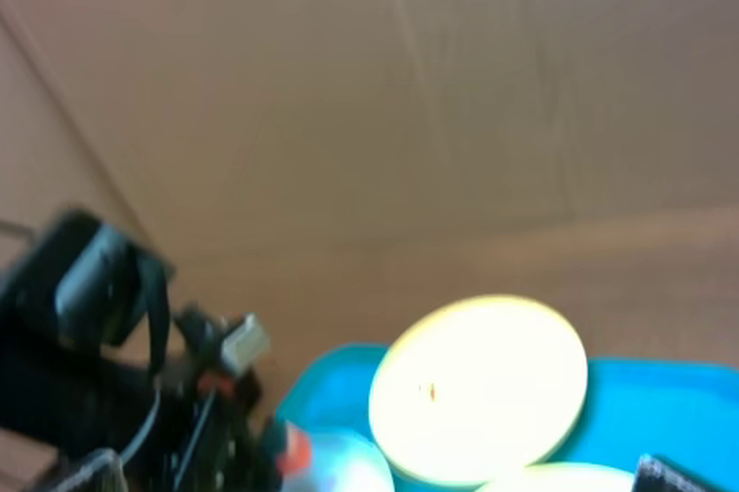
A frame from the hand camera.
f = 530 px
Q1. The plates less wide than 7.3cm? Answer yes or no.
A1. No

